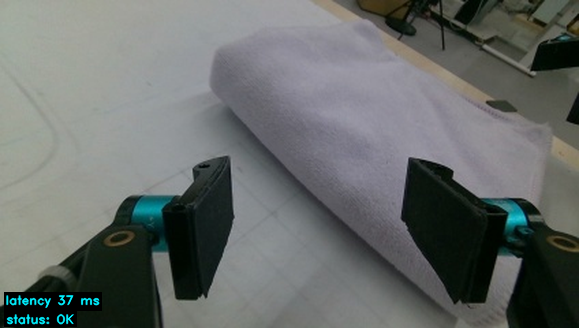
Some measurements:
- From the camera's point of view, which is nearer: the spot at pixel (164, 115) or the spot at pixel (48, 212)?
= spot at pixel (48, 212)
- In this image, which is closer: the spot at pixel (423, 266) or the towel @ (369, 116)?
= spot at pixel (423, 266)
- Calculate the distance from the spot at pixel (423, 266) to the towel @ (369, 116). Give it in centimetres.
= 8.7
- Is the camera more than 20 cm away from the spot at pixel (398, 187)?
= No
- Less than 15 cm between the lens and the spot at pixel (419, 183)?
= Yes
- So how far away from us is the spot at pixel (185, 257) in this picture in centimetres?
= 6.4
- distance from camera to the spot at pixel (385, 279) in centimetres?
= 14.8
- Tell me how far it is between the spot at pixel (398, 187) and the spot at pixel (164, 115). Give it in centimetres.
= 13.9
